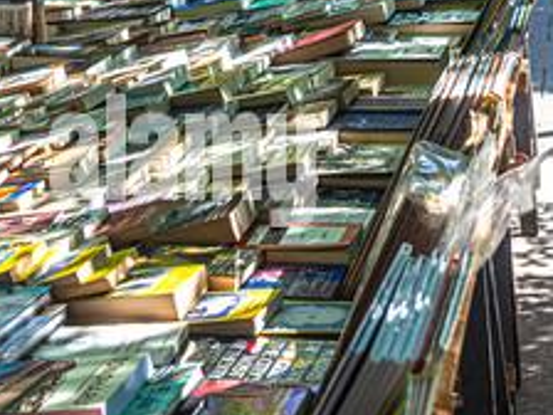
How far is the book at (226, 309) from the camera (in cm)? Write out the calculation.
Opposite edges: (187, 314), (268, 310)
Physical span: about 15.4 cm
Apparent span = sqrt((268 - 187)^2 + (314 - 310)^2) = 81 px
Focal length: about 1570 px
Distance from the camera = focal length * physical span / apparent span = 1570 * 15.4 / 81 = 298.5 cm
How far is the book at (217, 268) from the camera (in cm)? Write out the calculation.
Opposite edges: (146, 260), (258, 262)
Physical span: about 23.4 cm
Apparent span = sqrt((258 - 146)^2 + (262 - 260)^2) = 112 px
Distance from the camera = focal length * physical span / apparent span = 1570 * 23.4 / 112 = 328.0 cm
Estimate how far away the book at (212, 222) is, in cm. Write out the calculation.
Opposite edges: (154, 242), (255, 214)
Physical span: about 22.7 cm
Apparent span = sqrt((255 - 154)^2 + (242 - 214)^2) = 105 px
Distance from the camera = focal length * physical span / apparent span = 1570 * 22.7 / 105 = 339.4 cm
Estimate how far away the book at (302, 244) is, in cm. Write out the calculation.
Opposite edges: (254, 245), (359, 243)
Physical span: about 22.3 cm
Apparent span = sqrt((359 - 254)^2 + (245 - 243)^2) = 105 px
Distance from the camera = focal length * physical span / apparent span = 1570 * 22.3 / 105 = 333.4 cm
